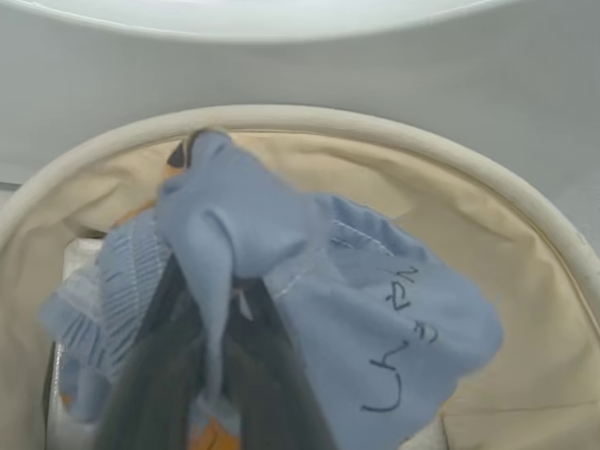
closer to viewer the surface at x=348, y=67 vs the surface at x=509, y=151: surface at x=348, y=67
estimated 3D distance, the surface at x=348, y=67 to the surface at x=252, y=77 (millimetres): 47
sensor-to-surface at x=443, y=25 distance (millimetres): 221
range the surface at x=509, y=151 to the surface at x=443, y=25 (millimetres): 117
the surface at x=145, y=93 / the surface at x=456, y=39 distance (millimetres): 155
